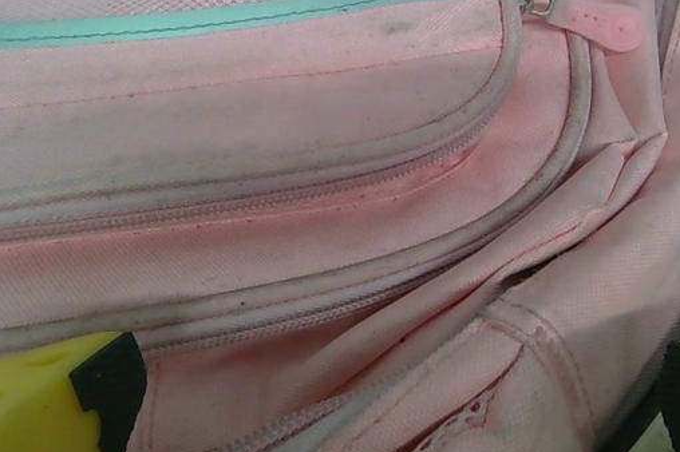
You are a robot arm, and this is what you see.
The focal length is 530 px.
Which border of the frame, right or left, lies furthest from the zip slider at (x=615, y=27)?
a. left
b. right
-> a
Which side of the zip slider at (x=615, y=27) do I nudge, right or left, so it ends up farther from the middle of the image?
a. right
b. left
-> b
